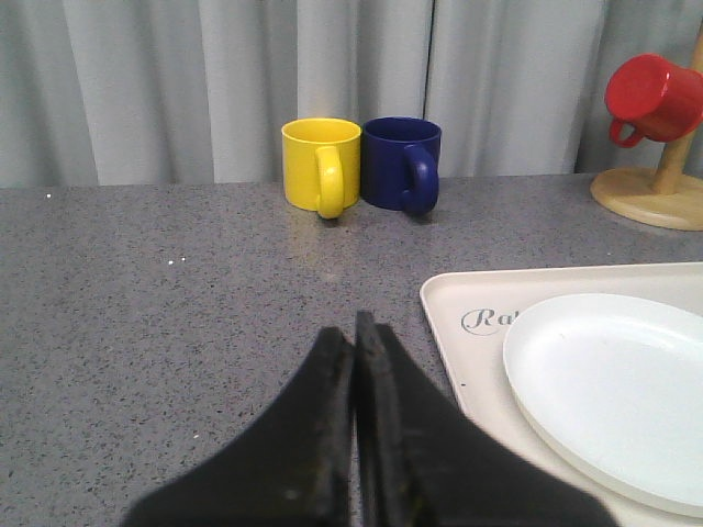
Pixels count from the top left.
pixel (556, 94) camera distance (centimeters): 65
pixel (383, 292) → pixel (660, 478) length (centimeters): 23
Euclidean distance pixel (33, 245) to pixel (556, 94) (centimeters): 59
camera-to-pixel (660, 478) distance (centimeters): 30
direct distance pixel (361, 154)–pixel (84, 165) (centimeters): 35
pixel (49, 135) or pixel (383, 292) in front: pixel (383, 292)
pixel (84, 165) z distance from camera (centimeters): 67
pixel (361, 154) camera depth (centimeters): 60
